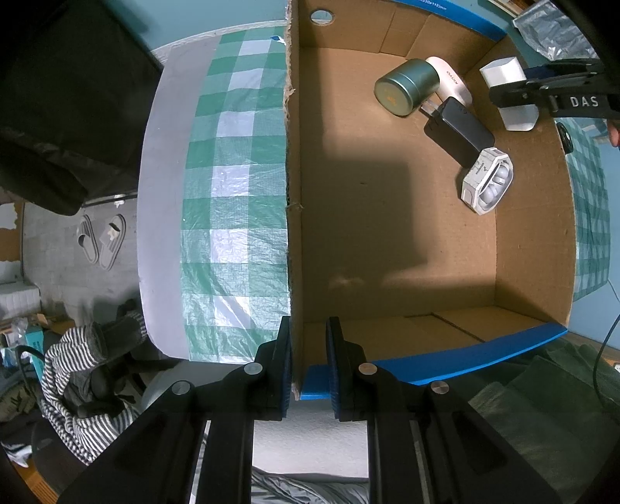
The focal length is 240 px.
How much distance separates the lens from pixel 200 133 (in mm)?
190

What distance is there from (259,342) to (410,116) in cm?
26.6

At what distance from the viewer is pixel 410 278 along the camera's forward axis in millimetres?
202

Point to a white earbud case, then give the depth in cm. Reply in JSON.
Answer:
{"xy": [488, 180], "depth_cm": 15.5}

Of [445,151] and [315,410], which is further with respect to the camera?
[315,410]

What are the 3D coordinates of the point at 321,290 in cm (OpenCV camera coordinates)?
(1.1, 2.5, 20.0)

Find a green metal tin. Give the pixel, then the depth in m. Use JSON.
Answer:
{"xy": [407, 87], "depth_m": 0.150}

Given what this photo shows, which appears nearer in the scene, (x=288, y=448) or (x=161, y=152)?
(x=161, y=152)

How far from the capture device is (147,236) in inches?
7.68

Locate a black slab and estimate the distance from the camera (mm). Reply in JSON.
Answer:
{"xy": [461, 128], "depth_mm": 159}

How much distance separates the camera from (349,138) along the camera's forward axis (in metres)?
0.194

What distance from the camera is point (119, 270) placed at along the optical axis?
88.2 centimetres

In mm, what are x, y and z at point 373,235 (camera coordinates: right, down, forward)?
(57, -22, 199)

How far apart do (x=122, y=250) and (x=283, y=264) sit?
109.8 centimetres

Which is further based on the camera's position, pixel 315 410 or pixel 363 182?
pixel 315 410

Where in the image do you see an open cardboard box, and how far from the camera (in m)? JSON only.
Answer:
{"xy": [388, 240], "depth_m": 0.200}

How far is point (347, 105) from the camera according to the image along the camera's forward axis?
19.2 cm

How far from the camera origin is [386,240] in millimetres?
200

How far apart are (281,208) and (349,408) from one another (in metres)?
0.163

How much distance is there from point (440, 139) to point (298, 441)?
64.0cm

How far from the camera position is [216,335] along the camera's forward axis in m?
0.201

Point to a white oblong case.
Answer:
(453, 78)
